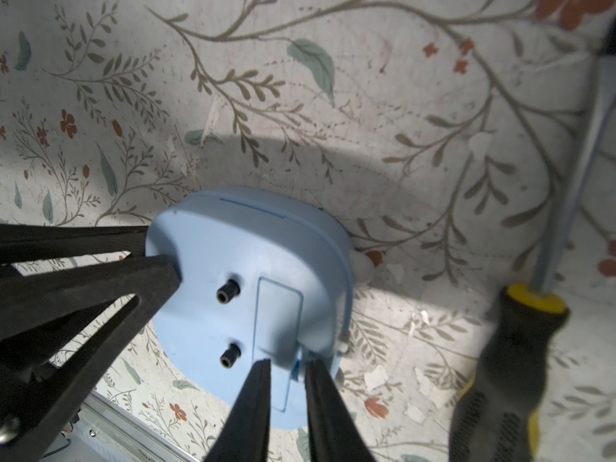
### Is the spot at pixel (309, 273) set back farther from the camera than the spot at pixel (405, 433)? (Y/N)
N

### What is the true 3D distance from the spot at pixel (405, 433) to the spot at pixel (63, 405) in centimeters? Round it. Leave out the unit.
15

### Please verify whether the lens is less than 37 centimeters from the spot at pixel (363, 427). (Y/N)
Y

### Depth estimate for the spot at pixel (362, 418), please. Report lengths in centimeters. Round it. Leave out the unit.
15

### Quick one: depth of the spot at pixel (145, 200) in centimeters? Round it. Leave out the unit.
16

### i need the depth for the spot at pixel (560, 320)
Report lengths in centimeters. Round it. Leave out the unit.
9

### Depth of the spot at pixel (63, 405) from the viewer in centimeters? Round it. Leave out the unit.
9

